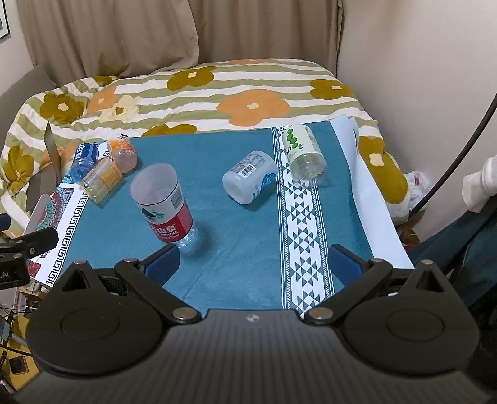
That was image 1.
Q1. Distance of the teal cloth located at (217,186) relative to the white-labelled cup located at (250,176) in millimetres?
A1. 89 mm

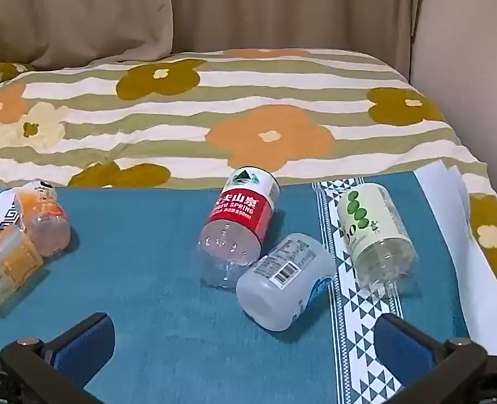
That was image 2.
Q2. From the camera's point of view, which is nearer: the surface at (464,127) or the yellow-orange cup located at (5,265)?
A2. The yellow-orange cup located at (5,265)

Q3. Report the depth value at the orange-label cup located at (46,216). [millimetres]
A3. 406 mm

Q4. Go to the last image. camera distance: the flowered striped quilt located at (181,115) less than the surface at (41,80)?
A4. Yes

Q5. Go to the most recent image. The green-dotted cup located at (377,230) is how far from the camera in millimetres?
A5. 367 mm

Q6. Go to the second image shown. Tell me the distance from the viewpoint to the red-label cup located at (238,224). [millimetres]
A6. 379 mm

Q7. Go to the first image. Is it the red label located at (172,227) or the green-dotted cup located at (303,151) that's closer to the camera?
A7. The red label

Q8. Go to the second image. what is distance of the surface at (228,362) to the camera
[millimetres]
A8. 334 mm

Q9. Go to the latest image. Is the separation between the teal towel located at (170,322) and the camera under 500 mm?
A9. Yes

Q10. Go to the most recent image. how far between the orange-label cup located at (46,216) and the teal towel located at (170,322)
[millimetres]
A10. 183 mm

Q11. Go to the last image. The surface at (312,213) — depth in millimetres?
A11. 474 mm

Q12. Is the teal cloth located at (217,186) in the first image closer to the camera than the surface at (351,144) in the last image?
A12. Yes

